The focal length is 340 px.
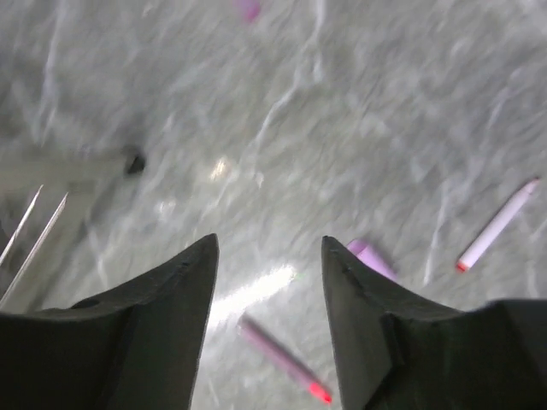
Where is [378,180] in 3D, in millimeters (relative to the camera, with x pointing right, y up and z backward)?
(75, 17, -256)

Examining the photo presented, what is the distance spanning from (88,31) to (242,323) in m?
0.267

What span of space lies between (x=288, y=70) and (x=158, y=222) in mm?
161

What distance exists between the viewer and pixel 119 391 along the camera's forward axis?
0.069 meters

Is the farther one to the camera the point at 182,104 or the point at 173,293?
the point at 182,104

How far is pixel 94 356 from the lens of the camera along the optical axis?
0.056 m

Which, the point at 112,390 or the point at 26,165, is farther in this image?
the point at 26,165

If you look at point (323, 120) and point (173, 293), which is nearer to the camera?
point (173, 293)

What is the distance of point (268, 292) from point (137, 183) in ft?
0.467

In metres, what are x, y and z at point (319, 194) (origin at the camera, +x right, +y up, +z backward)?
(0.031, 0.007, -0.263)

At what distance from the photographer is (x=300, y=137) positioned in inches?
10.11

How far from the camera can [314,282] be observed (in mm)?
276

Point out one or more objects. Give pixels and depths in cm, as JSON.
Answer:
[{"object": "whitish red-tipped pen", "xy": [496, 226], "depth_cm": 25.1}, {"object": "lilac cap", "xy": [369, 256], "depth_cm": 26.2}]

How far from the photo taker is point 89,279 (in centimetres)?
29.9

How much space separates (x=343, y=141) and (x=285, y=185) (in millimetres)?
55

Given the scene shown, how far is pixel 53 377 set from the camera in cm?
5.1

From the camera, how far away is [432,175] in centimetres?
25.1

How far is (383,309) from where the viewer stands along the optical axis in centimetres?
7.0
